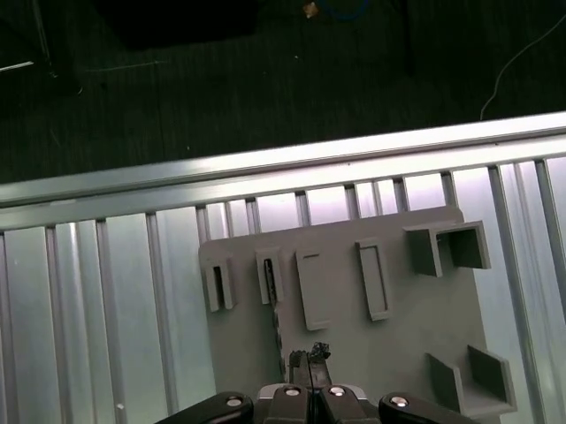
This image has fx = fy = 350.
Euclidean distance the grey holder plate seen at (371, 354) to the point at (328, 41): 108.4 cm
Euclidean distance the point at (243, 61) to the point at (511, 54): 87.2 cm
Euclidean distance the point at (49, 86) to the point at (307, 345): 121.1 cm
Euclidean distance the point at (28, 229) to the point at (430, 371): 32.8 cm
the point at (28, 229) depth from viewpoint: 27.1 cm
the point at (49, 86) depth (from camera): 107.6 cm
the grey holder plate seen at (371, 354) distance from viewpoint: 26.3 cm
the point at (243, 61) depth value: 109.9 cm
